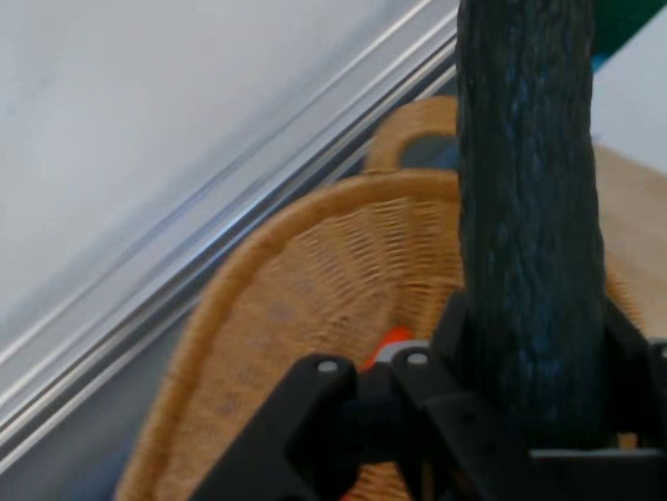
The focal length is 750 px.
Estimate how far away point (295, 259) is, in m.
0.48
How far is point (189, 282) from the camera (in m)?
0.58
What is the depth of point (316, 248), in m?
0.48
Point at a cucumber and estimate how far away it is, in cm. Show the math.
Position in the image: (531, 239)
Edges: (460, 177), (594, 172)
Span in pixels = √((594 − 460)² + (177 − 172)²) = 134 px
Real span ≈ 2.6 cm
Depth = focal length × real span / span in pixels = 750 × 2.6 / 134 = 14.6 cm
